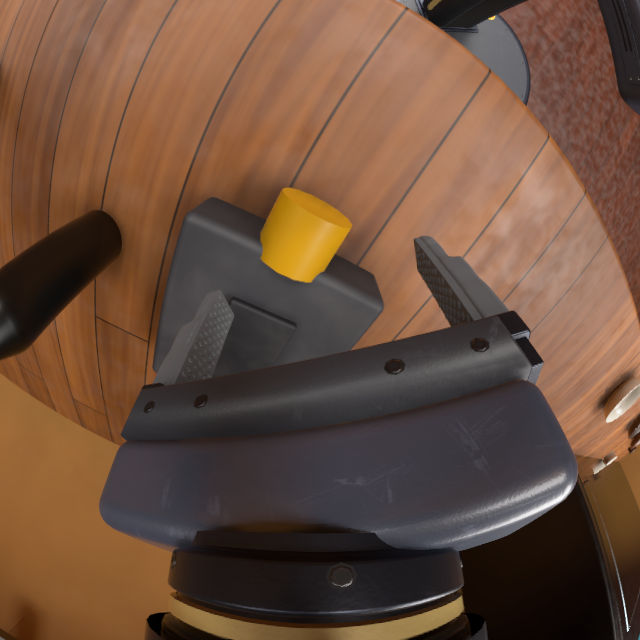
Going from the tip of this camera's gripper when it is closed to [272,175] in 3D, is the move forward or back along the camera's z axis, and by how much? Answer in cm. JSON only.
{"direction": "forward", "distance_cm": 6.3}

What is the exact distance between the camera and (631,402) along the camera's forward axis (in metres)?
0.43

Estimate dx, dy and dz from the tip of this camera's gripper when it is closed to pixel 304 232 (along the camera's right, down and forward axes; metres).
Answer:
(-0.009, -0.036, 0.030)

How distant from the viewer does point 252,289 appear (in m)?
0.22

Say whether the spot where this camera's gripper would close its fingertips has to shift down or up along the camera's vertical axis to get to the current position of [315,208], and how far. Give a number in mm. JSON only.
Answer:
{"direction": "up", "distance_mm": 56}

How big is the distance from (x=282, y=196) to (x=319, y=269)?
0.200 ft

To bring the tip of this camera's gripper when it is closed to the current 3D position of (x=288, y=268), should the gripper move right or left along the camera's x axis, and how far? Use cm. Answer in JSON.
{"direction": "left", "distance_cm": 2.1}

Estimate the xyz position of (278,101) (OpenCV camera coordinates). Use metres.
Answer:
(-0.033, -0.174, 0.178)

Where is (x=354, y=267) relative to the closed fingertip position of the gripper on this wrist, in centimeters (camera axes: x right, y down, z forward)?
(3.4, -2.6, 10.6)

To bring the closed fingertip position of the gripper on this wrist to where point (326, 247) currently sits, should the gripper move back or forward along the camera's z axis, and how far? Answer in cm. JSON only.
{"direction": "forward", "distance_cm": 4.1}

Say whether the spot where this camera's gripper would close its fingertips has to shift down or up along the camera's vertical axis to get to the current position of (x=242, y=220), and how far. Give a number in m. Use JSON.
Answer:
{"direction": "up", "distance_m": 0.058}

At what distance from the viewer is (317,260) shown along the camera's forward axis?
20.1cm

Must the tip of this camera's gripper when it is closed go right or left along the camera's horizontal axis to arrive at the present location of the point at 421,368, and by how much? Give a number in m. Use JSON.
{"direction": "right", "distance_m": 0.024}

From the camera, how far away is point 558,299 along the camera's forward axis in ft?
0.95

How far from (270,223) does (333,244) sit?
0.157 ft

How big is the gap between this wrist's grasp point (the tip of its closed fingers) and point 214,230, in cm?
9.4

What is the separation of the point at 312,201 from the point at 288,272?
2.32 inches

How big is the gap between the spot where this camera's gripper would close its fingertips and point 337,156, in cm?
12.5

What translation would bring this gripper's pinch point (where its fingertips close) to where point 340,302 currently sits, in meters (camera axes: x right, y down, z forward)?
(0.018, 0.009, 0.075)

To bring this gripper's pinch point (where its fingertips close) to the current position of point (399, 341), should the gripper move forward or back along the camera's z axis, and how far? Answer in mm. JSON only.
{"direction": "back", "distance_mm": 87}
